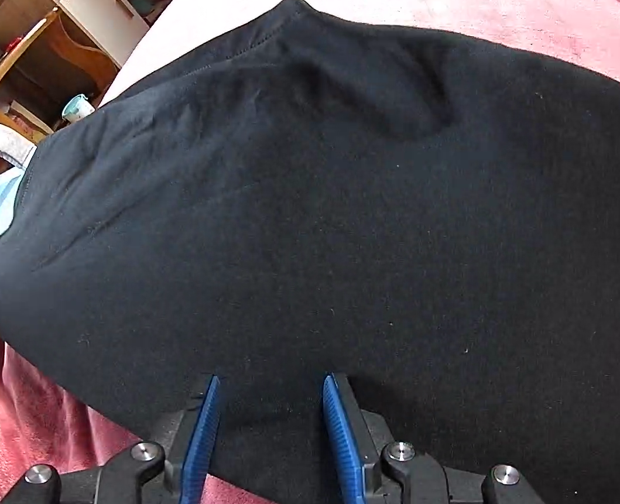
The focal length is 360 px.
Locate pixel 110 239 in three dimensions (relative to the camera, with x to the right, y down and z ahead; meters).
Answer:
(-0.118, -0.010, 0.191)

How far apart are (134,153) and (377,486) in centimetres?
23.0

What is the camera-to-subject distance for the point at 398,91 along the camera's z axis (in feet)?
0.525

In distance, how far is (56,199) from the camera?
237 mm

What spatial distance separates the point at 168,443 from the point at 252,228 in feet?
0.335

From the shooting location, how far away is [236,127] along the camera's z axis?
185mm

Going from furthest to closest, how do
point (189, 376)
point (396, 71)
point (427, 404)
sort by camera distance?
1. point (396, 71)
2. point (189, 376)
3. point (427, 404)

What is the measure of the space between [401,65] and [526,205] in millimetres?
93

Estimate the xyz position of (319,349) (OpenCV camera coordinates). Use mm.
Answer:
(4, 36, 130)

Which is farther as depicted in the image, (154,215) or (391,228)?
(154,215)

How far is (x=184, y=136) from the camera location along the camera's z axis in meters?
0.199

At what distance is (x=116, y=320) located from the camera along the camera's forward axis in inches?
6.37

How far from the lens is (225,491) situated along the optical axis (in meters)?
0.115

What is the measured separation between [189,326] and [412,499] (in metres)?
0.117

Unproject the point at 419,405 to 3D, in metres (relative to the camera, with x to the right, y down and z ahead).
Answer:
(0.039, 0.052, 0.112)

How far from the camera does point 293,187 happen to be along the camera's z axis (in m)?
0.161

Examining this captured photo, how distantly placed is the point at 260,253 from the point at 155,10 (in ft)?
5.855

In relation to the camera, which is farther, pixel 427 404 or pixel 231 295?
pixel 231 295

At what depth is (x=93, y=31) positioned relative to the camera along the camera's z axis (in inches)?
38.18

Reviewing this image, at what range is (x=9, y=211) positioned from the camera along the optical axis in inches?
21.32

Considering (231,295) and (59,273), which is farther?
(59,273)

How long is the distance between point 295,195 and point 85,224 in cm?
15.1

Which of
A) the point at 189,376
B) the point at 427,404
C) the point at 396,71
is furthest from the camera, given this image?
the point at 396,71
